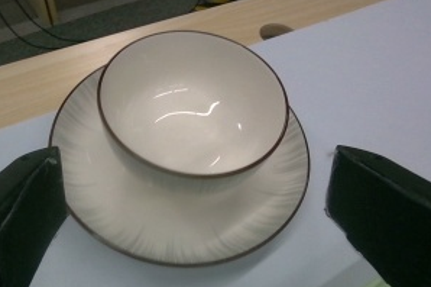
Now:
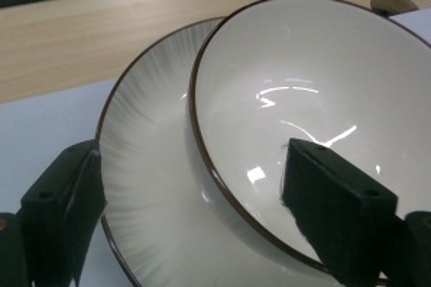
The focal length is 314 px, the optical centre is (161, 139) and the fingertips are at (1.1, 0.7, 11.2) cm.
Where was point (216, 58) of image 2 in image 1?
[113, 87]
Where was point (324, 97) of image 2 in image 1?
[194, 92]
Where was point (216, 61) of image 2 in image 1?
[114, 89]
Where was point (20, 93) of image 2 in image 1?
out of view
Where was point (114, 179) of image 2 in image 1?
[70, 168]
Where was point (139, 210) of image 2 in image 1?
[89, 187]
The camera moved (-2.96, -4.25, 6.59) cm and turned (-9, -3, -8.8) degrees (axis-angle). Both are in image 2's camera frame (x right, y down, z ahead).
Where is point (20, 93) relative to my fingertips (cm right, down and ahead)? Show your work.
Same point in image 1: out of view, so can't triangulate
Estimated depth ≈ 21.4 cm
Right of the camera = (x - centre x) · depth / focal length = (20 - 161) · 21.4 / 314 = -9.6 cm
Down from the camera = (y - centre y) · depth / focal length = (93 - 139) · 21.4 / 314 = -3.1 cm
From the fingertips = (right, down, depth) - fingertips = (-9.6, -3.1, 21.4) - (1.1, 0.7, 11.2) = (-10.7, -3.8, 10.2) cm
Between the fingers? no
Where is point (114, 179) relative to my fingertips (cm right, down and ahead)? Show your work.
Same point in image 1: (70, 168)
Lens distortion: small
With the camera's turn undone = (70, 168) rotated by (9, 3, 8.8) degrees = (88, 106)
Shift in y = 106 - 179 = -73 px
Pixels from centre = 106 - 139 = -33 px
Depth = (focal length · move down - pixels from centre · move ahead) / shift = (314 · (-4.25) - (-33) · 6.59) / (-73) = (-1334.5 - (-217.47)) / (-73) = -1117.03 / (-73) = 15.3 cm
Right of the camera = (x - centre x) · depth / focal length = (114 - 161) · 15.3 / 314 = -2.3 cm
Down from the camera = (y - centre y) · depth / focal length = (179 - 139) · 15.3 / 314 = 1.9 cm
From the fingertips = (right, down, depth) - fingertips = (-2.3, 1.9, 15.3) - (1.1, 0.7, 11.2) = (-3.4, 1.2, 4.1) cm
Between the fingers? no
